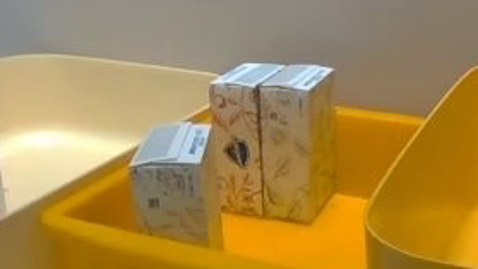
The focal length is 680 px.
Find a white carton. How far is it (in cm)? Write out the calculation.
Pixel: (295, 98)
Edges: (296, 65), (299, 219)
Size in the image = √((299 - 296)² + (219 - 65)²) = 154 px
True size ≈ 10.7 cm
Depth = focal length · true size / size in the image = 680 · 10.7 / 154 = 47.2 cm
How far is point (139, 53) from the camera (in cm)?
60.1
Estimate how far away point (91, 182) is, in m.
0.369
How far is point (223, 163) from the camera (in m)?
0.472
